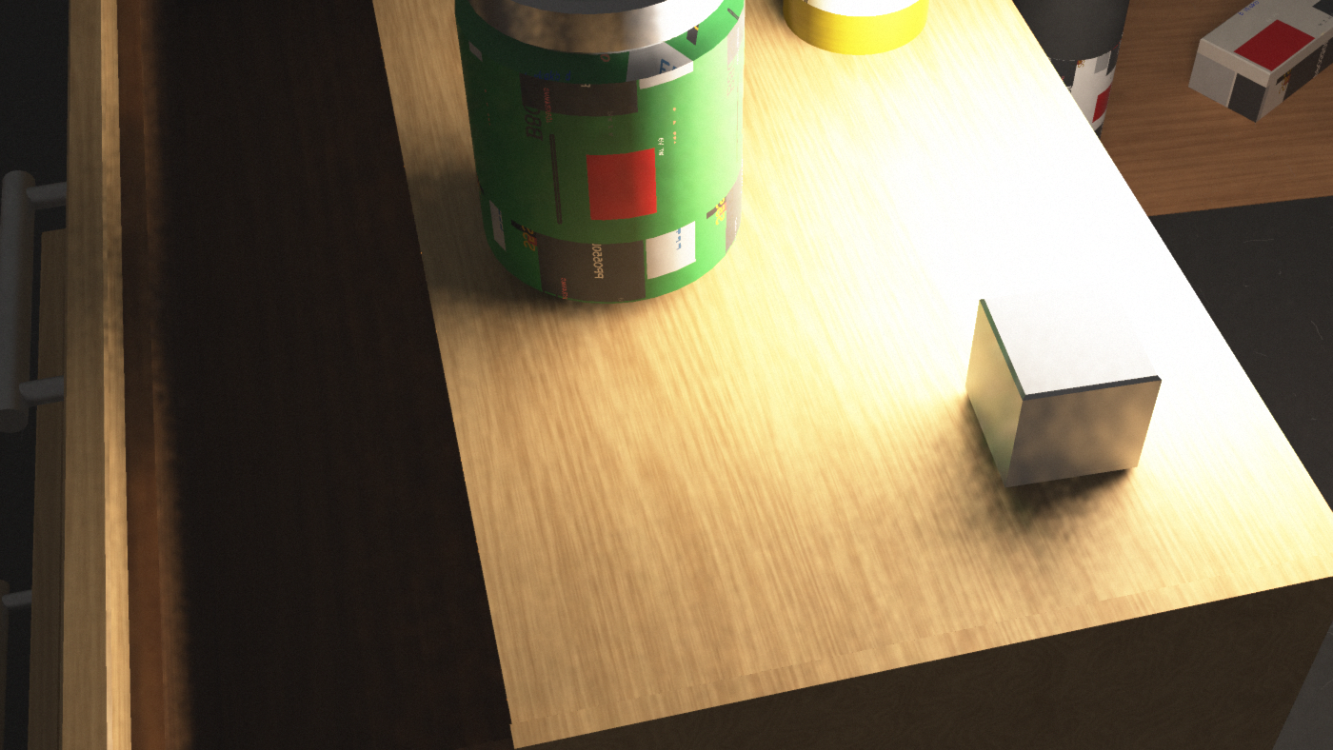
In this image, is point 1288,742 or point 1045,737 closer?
point 1045,737

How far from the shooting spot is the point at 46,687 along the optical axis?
657 millimetres

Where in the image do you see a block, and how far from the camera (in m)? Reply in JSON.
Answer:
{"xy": [1061, 383], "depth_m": 0.402}

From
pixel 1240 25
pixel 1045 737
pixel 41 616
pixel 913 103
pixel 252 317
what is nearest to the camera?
pixel 1045 737

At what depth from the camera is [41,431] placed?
2.444 ft

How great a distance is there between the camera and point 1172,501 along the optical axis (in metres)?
0.421

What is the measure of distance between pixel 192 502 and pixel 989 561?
0.826ft

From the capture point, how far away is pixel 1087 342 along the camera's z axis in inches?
16.15

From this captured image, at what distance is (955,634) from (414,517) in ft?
0.721

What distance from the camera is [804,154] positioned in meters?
0.512

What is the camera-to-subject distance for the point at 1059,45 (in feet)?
2.914

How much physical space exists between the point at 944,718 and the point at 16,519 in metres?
0.587

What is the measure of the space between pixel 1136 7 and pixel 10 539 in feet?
2.488

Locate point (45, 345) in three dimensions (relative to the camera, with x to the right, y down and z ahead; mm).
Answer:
(-283, -13, 780)

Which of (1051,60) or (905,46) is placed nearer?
(905,46)

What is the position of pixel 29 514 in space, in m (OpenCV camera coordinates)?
(-0.317, 0.069, 0.851)

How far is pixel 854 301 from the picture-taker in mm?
470

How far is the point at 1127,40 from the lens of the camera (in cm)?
109.3
